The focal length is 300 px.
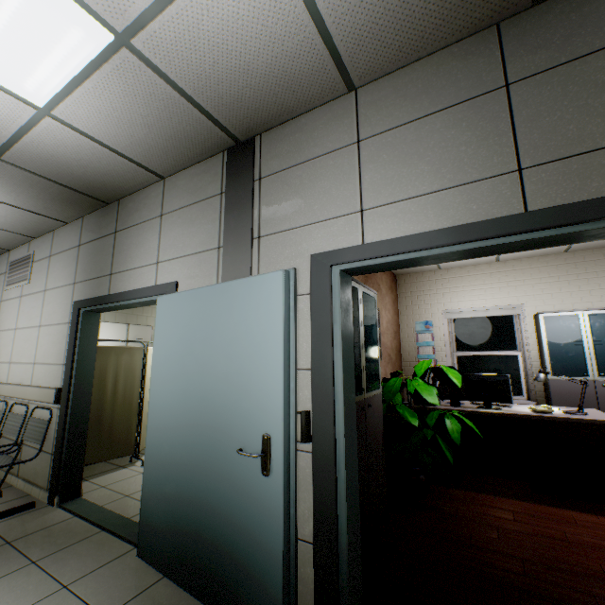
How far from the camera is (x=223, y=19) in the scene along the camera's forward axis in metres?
1.61

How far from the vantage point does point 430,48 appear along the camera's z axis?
5.81ft

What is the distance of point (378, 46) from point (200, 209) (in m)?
1.77

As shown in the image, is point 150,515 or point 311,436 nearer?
point 311,436

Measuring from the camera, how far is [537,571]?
7.09ft

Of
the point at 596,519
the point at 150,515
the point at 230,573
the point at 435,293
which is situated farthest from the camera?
the point at 435,293

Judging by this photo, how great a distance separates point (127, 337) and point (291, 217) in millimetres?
6204

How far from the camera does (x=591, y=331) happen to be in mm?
4590

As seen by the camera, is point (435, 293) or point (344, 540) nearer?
point (344, 540)

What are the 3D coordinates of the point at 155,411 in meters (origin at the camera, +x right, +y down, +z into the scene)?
(-1.19, 0.88, 2.44)

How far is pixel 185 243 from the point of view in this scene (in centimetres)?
274

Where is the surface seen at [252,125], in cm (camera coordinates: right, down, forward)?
(-38, -137, 235)

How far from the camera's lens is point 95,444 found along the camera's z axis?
4.01 metres

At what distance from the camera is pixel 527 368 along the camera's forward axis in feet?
17.5

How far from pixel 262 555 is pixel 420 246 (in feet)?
6.25

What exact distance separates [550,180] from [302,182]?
141cm

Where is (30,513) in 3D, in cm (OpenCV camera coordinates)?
(-271, 211, 302)

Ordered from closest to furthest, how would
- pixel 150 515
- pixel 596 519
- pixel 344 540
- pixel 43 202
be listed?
1. pixel 344 540
2. pixel 150 515
3. pixel 596 519
4. pixel 43 202

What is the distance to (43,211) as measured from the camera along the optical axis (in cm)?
369

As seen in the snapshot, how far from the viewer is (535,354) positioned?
5.32 meters

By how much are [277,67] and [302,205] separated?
832 millimetres

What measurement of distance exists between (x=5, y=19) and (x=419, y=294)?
6.47 m

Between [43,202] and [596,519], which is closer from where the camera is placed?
[596,519]
